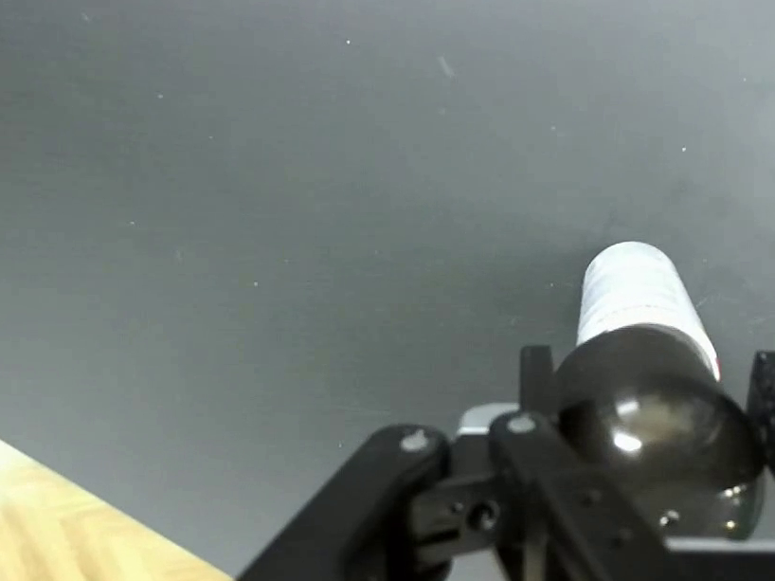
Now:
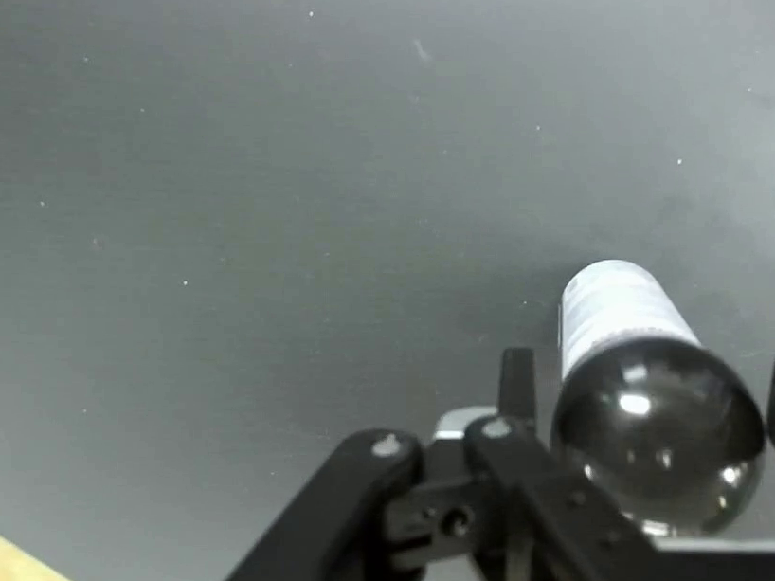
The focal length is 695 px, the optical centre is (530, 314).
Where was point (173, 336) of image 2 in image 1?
[247, 330]
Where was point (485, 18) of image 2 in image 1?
[500, 32]
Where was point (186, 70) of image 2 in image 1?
[242, 98]
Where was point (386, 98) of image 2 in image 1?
[416, 109]
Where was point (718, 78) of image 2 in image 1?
[715, 70]
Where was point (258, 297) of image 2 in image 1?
[316, 292]
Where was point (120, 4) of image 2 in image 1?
[183, 44]
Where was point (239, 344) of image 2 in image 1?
[303, 334]
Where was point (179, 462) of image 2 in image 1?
[259, 439]
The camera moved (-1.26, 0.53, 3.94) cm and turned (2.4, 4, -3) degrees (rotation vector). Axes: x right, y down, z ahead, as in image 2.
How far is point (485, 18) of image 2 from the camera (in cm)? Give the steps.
Same point in image 1: (500, 32)
Lens distortion: small
Without the rotation = (500, 32) rotated by (-2.4, -4, 3) degrees = (466, 62)
Parallax in y = 62 - 18 = 44 px
Pixels from centre = 62 - 314 = -252 px
Depth = (focal length * move down - pixels from centre * move ahead) / parallax = (695 * 0.53 - (-252) * 3.94) / 44 = (368.35 - (-992.88)) / 44 = 1361.23 / 44 = 30.9 cm
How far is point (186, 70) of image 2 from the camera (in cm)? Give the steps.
Same point in image 1: (242, 98)
Lens distortion: small
Without the rotation = (242, 98) rotated by (-2.4, -4, 3) degrees = (199, 107)
Parallax in y = 107 - 70 = 37 px
Pixels from centre = 107 - 314 = -207 px
Depth = (focal length * move down - pixels from centre * move ahead) / parallax = (695 * 0.53 - (-207) * 3.94) / 37 = (368.35 - (-815.58)) / 37 = 1183.93 / 37 = 32.0 cm
